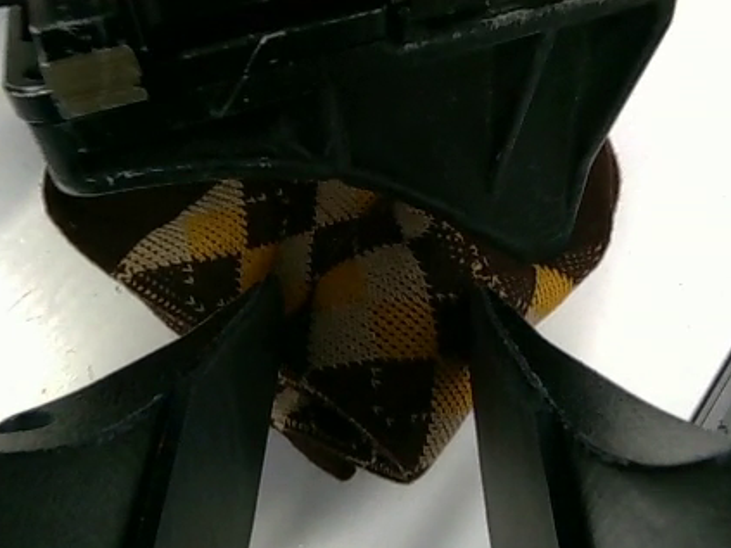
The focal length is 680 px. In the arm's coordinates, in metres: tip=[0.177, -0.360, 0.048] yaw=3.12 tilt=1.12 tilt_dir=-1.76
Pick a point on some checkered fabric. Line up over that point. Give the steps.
Checkered fabric: at (374, 274)
Going straight down, the gripper lands at: (371, 299)
Gap right in the image ≈ 0.002 m
Gap up in the image ≈ 0.007 m
Image right, in the arm's axes = (cos(yaw), sin(yaw)) = (cos(3.12), sin(3.12)) = (-1.000, 0.022)
Image up, in the arm's axes = (-sin(yaw), cos(yaw)) = (-0.022, -1.000)
Move = gap right × image right + gap up × image up = 0.002 × (-1.000, 0.022) + 0.007 × (-0.022, -1.000) = (-0.002, -0.007) m
Target = tip + move = (0.177, -0.360) + (-0.002, -0.007) = (0.175, -0.367) m
Length of the move = √((-0.002)² + (-0.007)²) = 0.007 m
Already lined up (within 0.02 m)? 0.007 < 0.02, so yes
